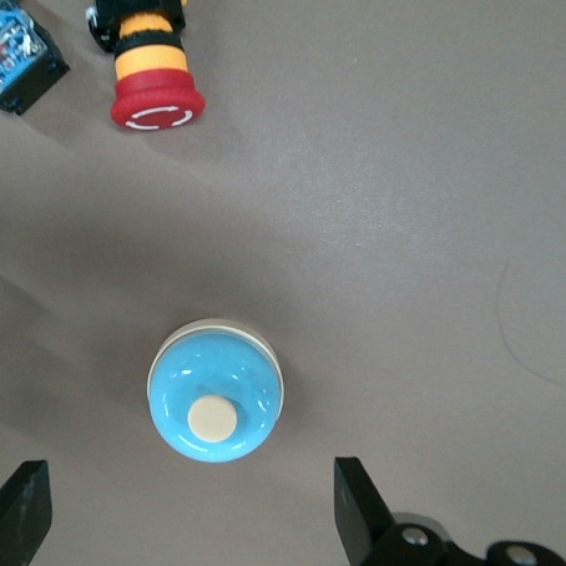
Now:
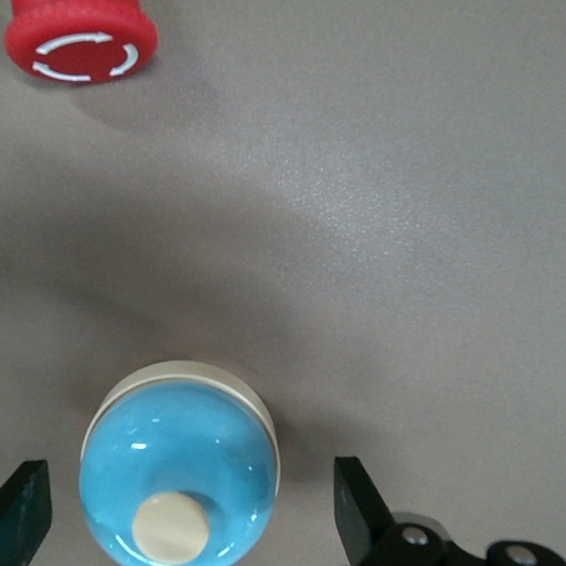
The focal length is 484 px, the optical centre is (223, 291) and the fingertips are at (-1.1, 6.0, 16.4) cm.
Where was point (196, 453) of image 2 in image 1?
[227, 375]
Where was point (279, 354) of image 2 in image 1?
[283, 314]
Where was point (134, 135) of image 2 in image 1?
[185, 163]
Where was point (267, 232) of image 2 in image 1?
[276, 230]
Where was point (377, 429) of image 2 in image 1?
[351, 368]
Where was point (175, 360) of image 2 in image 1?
[211, 318]
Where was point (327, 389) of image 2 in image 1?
[316, 338]
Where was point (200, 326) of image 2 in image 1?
[228, 294]
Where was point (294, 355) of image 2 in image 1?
[294, 315]
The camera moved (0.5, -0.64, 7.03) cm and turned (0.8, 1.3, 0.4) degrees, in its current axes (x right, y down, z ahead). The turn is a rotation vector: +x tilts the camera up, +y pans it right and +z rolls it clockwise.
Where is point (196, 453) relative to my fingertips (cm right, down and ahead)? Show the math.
Match in image 1: (227, 375)
Lens distortion: small
Without the rotation = (227, 375) rotated by (-0.8, -1.3, -0.4) degrees = (217, 382)
Parallax in y = 382 − 453 = -71 px
Pixels from centre = 382 − 291 = 91 px
Depth = (focal length × move down − pixels from centre × move ahead) / parallax = (484 × (-0.64) − 91 × 7.03) / (-71) = (-309.76 − 639.73) / (-71) = -949.49 / (-71) = 13.4 cm
Right of the camera = (x − centre x) × depth / focal length = (196 − 223) × 13.4 / 484 = -0.7 cm
Down from the camera = (y − centre y) × depth / focal length = (453 − 291) × 13.4 / 484 = 4.5 cm
Offset = (right, down, depth) − fingertips = (-0.7, 4.5, 13.4) − (-1.1, 6.0, 16.4) = (0.4, -1.5, -3.0) cm
Would the fingertips close on that exact spot? maybe
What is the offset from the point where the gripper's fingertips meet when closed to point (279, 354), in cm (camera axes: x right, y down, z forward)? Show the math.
Match in image 1: (283, 314)
Lens distortion: small
Without the rotation = (283, 314) rotated by (-0.8, -1.3, -0.4) degrees = (272, 320)
Parallax in y = 320 − 354 = -34 px
Pixels from centre = 320 − 291 = 29 px
Depth = (focal length × move down − pixels from centre × move ahead) / parallax = (484 × (-0.64) − 29 × 7.03) / (-34) = (-309.76 − 203.87) / (-34) = -513.63 / (-34) = 15.1 cm
Right of the camera = (x − centre x) × depth / focal length = (279 − 223) × 15.1 / 484 = 1.7 cm
Down from the camera = (y − centre y) × depth / focal length = (354 − 291) × 15.1 / 484 = 2.0 cm
Offset = (right, down, depth) − fingertips = (1.7, 2.0, 15.1) − (-1.1, 6.0, 16.4) = (2.8, -4.0, -1.3) cm
Would the fingertips close on that exact spot? no
